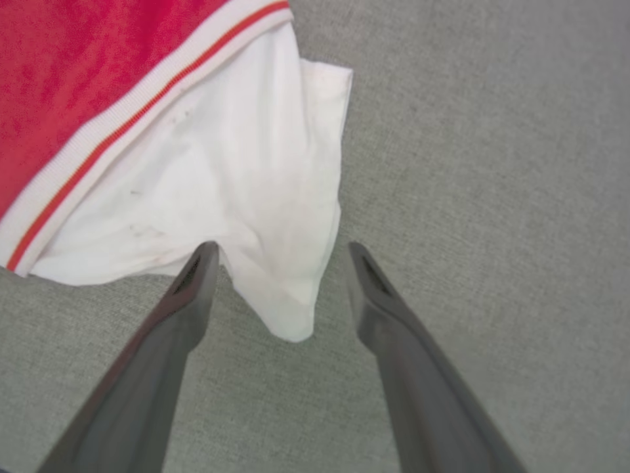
(1) I'd like the distance from the camera to pixel (595, 352). Roughly is fine. Answer in a sentence.
Solution: Pixel (595, 352) lies at roughly 18cm from the camera.
(2) What depth would a depth sensor at the camera report for pixel (168, 25)? Roughly is fine. Answer in a sentence.
Solution: The camera is separated from pixel (168, 25) by 12cm.
(3) How far is pixel (160, 209) from where the picture was taken? Roughly is fine. Answer in a sentence.
Solution: The depth at pixel (160, 209) is 12cm.
(4) I'd like the distance from the camera to pixel (77, 263). Roughly is fine. Answer in a sentence.
Solution: Measured from the camera, pixel (77, 263) is 11cm away.
(5) What's the z-distance of pixel (212, 89) from the camera? Roughly is fine. Answer in a sentence.
Solution: The depth of pixel (212, 89) is 12cm.
(6) distance from camera to pixel (528, 280)? Roughly is fine. Answer in a sentence.
Solution: In camera coordinates, pixel (528, 280) has a depth of 17cm.
